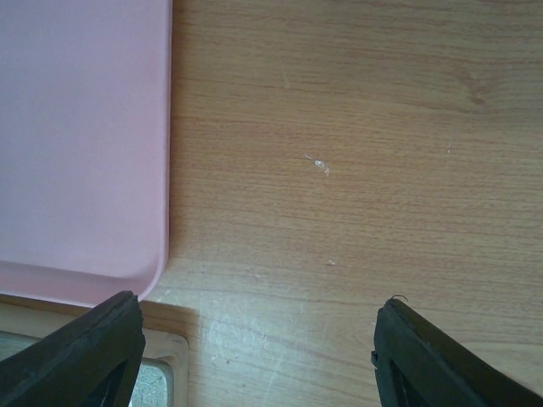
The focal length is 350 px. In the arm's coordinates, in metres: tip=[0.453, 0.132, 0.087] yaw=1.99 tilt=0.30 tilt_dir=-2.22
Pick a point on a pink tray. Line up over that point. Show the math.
Pink tray: pixel (71, 56)
Spot straight below the gripper: (285, 235)
Error right in the picture ≈ -0.101 m
Error up in the picture ≈ 0.083 m
Picture right, in the arm's axes = (cos(yaw), sin(yaw)) = (cos(1.99), sin(1.99)) = (-0.407, 0.913)
Picture up, in the arm's axes = (-sin(yaw), cos(yaw)) = (-0.913, -0.407)
Move = error right · picture right + error up · picture up = -0.101 · (-0.407, 0.913) + 0.083 · (-0.913, -0.407) = (-0.035, -0.126) m
New position = tip + move = (0.453, 0.132) + (-0.035, -0.126) = (0.418, 0.006) m
Length of the move = √((-0.035)² + (-0.126)²) = 0.131 m
Lined up to begin with (within 0.02 m)? 0.131 ≥ 0.02, so no
